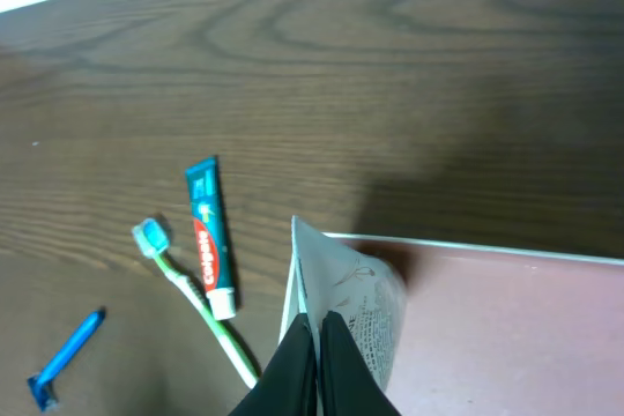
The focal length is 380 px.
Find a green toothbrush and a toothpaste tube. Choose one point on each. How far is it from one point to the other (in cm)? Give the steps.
Green toothbrush: at (150, 236), depth ≈ 35.5 cm
Toothpaste tube: at (201, 178), depth ≈ 34.6 cm
Offset across the image ≈ 7.5 cm
Depth offset = 35.5 - 34.6 = 0.9 cm
Straight-line distance = sqrt(offset across the image^2 + depth offset^2) = sqrt(7.5^2 + 0.9^2) = 7.6 cm
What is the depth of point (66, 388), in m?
0.38
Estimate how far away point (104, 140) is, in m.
0.42
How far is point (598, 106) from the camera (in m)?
0.25
